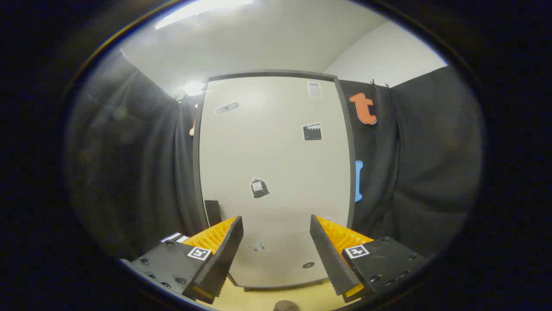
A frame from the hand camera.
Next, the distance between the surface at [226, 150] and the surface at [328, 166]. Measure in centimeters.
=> 18.2cm
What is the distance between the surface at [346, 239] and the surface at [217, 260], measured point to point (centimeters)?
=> 10.3cm
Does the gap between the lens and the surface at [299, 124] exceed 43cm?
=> nope
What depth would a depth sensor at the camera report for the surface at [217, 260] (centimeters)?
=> 6.7cm
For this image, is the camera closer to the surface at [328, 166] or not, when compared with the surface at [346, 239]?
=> nope
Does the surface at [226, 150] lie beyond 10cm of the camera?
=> yep
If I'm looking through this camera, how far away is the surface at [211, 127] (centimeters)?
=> 22.7cm
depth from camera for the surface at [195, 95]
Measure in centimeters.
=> 82.9cm
